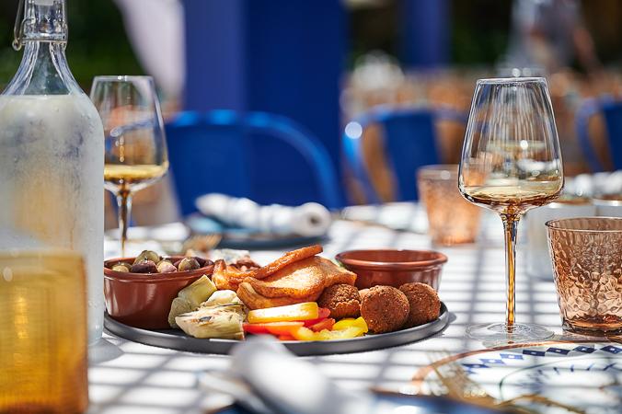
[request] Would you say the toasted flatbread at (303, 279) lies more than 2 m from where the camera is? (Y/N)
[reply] N
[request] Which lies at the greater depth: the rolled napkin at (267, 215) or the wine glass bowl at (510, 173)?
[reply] the rolled napkin
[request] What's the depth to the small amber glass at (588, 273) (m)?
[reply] roughly 1.24 m
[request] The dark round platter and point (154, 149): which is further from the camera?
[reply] point (154, 149)
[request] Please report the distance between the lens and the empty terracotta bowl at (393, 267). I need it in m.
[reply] roughly 1.29 m
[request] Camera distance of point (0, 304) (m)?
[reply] roughly 1.02 m
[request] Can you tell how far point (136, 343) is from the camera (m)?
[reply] roughly 1.23 m
